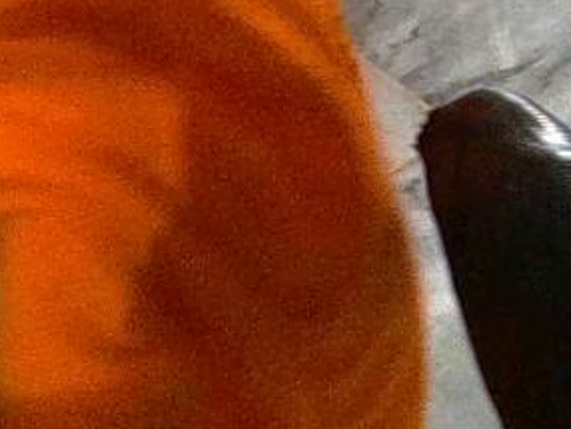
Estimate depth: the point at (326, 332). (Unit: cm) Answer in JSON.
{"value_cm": 9.0}
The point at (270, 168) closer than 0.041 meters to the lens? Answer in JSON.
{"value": false}
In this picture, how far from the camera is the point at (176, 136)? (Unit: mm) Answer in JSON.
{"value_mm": 73}
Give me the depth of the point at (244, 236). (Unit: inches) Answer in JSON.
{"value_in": 3.1}
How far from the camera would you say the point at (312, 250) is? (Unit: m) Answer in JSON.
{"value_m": 0.085}
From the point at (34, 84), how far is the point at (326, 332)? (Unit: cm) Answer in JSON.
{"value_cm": 4.2}
